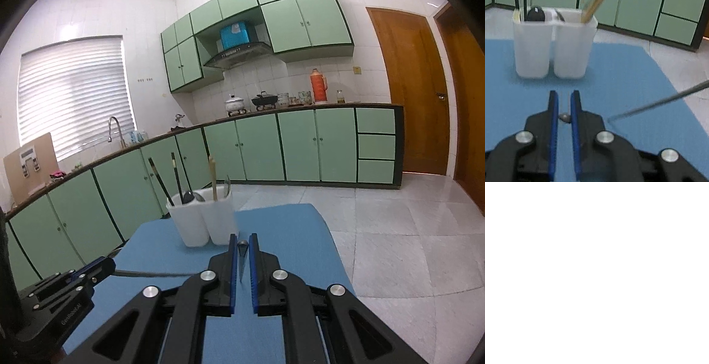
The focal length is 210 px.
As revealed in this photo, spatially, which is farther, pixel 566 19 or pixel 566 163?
pixel 566 19

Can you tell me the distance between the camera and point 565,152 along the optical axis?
299mm

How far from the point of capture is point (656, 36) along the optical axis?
185.2 cm

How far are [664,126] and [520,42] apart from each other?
30.6 centimetres

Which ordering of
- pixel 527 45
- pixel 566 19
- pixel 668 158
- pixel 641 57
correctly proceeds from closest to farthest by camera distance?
1. pixel 668 158
2. pixel 527 45
3. pixel 566 19
4. pixel 641 57

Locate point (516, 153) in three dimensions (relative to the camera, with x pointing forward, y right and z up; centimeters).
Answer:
(7.0, -2.8, -2.4)

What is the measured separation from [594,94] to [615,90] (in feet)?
0.162

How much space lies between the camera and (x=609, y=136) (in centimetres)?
8.5

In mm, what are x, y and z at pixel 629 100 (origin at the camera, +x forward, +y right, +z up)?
(414, 64, -19)

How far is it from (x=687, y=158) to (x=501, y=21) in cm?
188.5

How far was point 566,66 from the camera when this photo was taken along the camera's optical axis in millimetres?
410

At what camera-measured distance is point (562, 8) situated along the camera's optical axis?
6.051 ft

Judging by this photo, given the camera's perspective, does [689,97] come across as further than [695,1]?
No

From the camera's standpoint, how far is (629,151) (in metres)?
0.078

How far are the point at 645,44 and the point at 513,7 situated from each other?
1.390m

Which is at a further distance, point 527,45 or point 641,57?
point 641,57

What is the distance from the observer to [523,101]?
357 mm

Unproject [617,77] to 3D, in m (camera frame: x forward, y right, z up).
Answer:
(0.466, 0.046, 0.029)

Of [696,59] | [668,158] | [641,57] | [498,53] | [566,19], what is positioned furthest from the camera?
[696,59]

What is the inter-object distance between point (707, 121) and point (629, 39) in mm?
1023

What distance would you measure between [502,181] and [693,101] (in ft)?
4.698

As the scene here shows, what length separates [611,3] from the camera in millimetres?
1736

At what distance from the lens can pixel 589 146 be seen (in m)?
0.083
